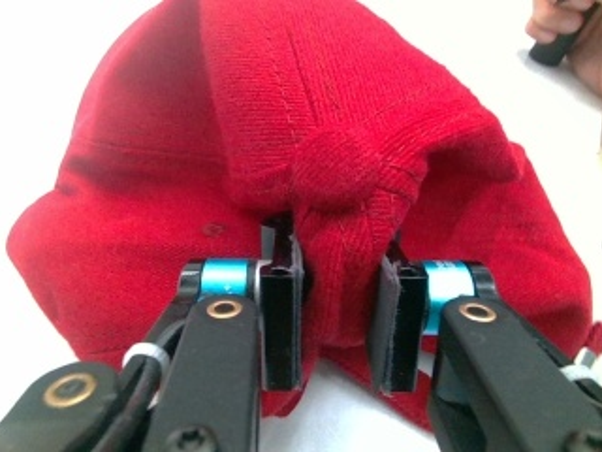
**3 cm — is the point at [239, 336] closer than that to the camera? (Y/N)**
N

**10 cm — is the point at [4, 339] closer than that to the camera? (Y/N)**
N

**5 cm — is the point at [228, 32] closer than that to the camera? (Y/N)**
N

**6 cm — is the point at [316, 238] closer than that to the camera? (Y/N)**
N

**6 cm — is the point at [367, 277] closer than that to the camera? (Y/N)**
N

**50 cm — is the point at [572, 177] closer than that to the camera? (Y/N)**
Y

